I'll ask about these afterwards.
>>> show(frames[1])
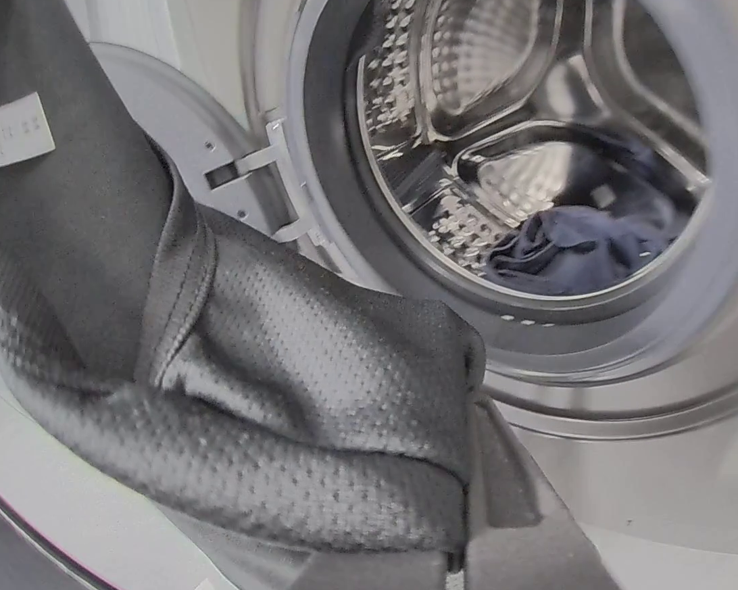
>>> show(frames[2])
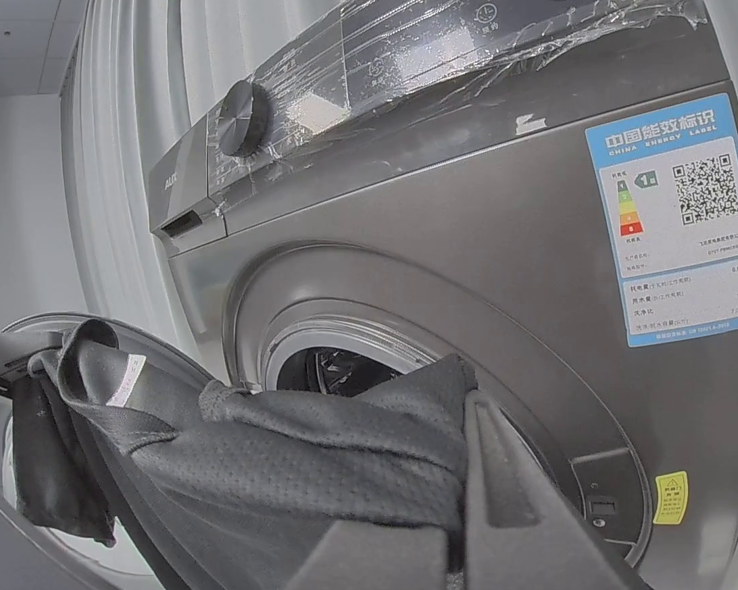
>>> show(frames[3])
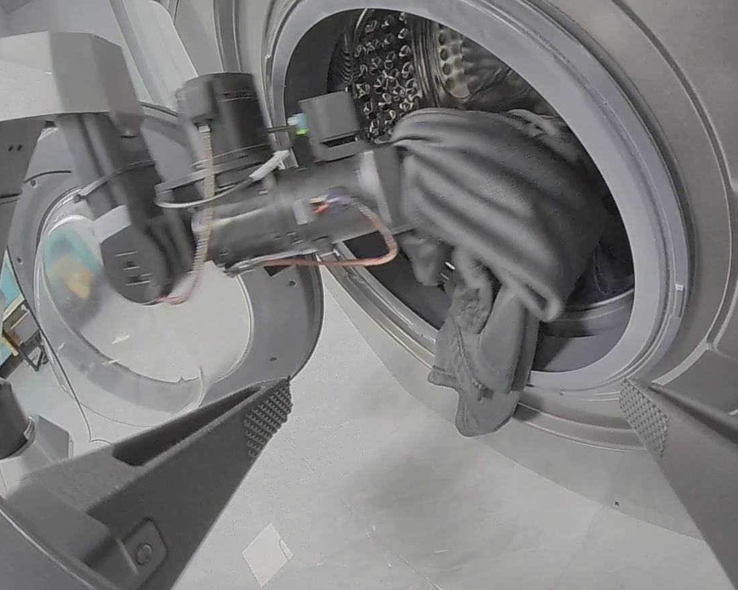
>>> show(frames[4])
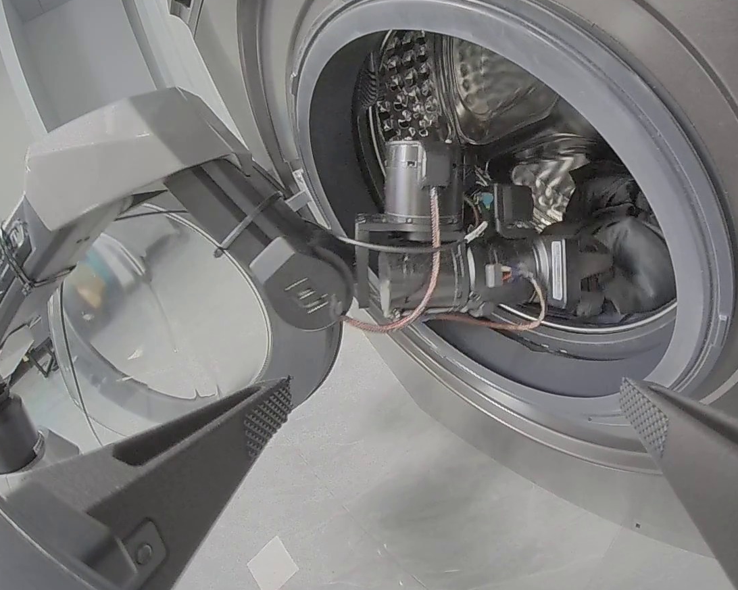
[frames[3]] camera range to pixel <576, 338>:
25.8 cm.
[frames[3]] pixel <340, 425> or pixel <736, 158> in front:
Pixel <736, 158>.
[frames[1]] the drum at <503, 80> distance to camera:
38.1 cm.
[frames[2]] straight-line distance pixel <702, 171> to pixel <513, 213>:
9.2 cm.
